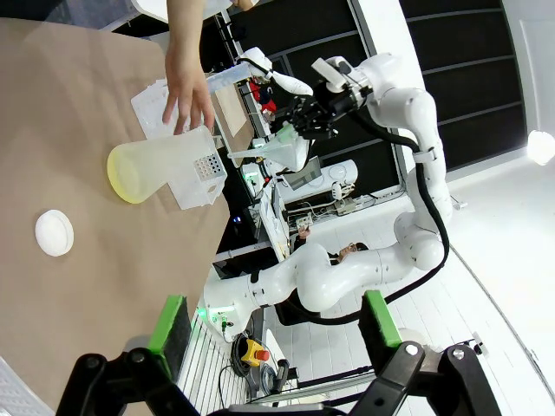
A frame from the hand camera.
Check which of the flask at pixel (x=166, y=164) and point (x=507, y=271) is farther from the camera. point (x=507, y=271)
Range to point (x=419, y=97)? No need to be exact. 58 cm
From the camera, how far is point (x=335, y=24)? No need to be exact. 394 cm
Quick one: depth of point (x=60, y=360)? No need to be exact. 25 cm
Give the depth of point (x=197, y=210) relative to the camera. No need to be exact. 76 cm
